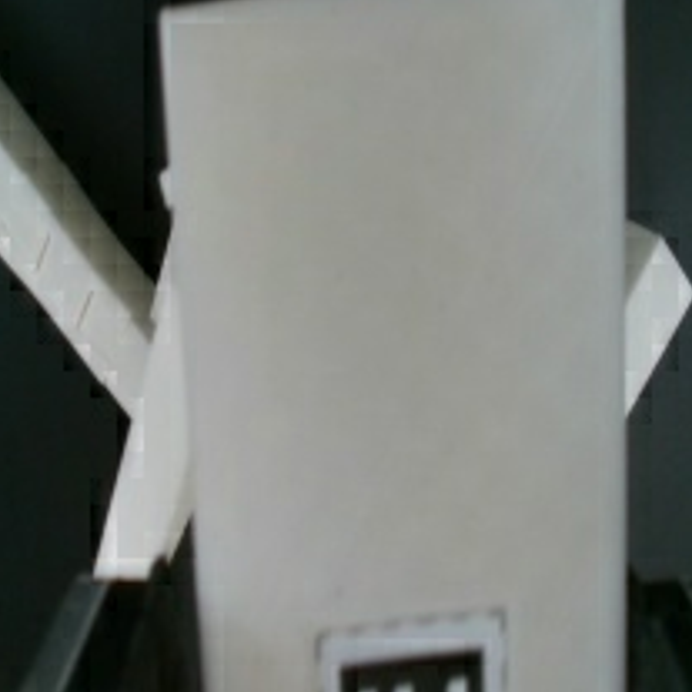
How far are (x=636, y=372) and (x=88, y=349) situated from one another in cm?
22.4

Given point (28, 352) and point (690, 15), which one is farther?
point (28, 352)

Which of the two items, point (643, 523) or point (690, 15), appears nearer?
point (690, 15)

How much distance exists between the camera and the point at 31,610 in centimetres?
27.0

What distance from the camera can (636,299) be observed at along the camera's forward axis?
0.682 feet

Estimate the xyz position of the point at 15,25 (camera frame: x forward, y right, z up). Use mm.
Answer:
(230, -142, 77)

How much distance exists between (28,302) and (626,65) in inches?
10.74

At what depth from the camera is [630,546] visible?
25.8 cm

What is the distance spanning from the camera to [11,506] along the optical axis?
26.2 cm

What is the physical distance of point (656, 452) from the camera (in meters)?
0.250

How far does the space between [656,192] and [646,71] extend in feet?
0.099

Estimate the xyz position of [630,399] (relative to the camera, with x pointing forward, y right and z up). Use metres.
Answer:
(0.214, 0.116, -0.012)

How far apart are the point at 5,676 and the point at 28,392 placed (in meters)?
0.090

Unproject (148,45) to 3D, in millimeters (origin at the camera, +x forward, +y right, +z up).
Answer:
(230, -85, 73)

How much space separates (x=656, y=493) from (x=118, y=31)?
27.5 centimetres

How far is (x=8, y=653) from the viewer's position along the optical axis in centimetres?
27.4

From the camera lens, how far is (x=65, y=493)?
0.260 metres

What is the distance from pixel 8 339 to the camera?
0.818 ft

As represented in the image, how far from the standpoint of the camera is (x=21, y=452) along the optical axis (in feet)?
0.845

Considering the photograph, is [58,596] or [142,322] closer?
[142,322]

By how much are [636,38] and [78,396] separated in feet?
0.874
